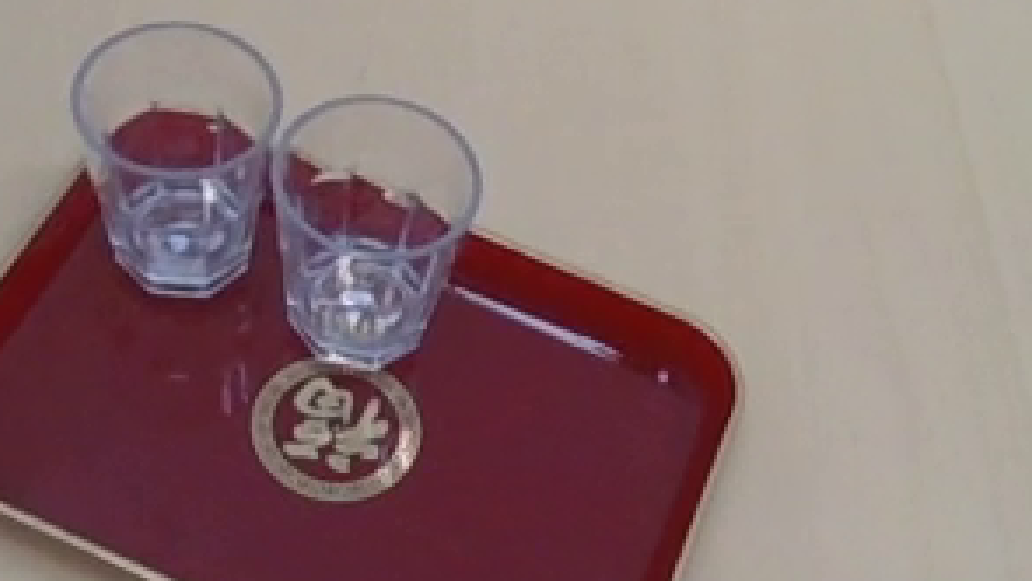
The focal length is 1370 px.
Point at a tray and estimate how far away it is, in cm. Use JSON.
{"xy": [460, 523], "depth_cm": 43.7}
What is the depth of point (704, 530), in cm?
44.7
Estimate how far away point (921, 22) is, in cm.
58.1
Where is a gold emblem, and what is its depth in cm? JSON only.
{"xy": [334, 428], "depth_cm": 44.8}
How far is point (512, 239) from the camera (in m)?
0.47
